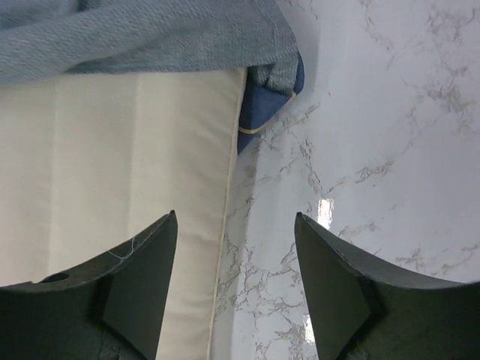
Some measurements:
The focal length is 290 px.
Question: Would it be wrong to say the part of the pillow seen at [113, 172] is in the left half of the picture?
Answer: No

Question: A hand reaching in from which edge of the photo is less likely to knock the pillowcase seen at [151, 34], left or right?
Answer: Right

